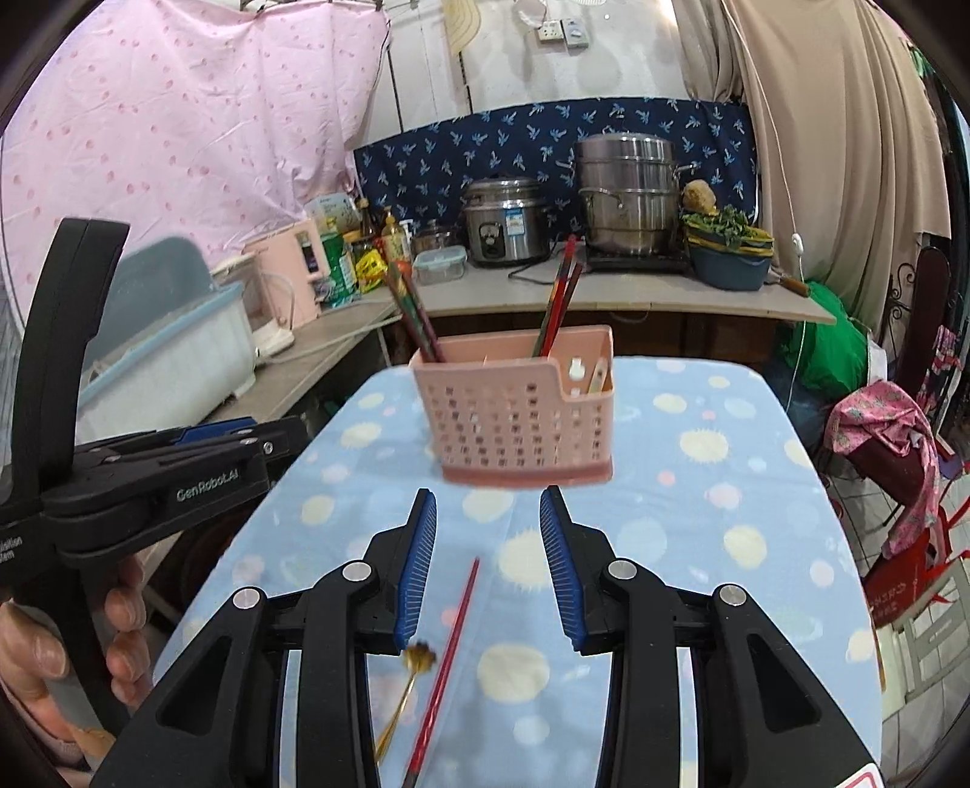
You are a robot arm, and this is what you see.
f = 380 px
From the camera, how far is the bright red chopstick at pixel (429, 721)? I need it in inches. Format: JSON
=> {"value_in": 7.8}
Edge to edge, how wide is the basket at pixel (507, 419)? I need it in inches. Format: JSON
=> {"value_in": 6.9}
What depth does the camera see the basket at pixel (507, 419) at? I need it in inches. Format: JSON
=> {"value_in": 13.5}
Distance between the basket at pixel (507, 419) and the bright red chopstick at pixel (429, 721) please
I need it in inches. Format: JSON
=> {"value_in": 10.5}
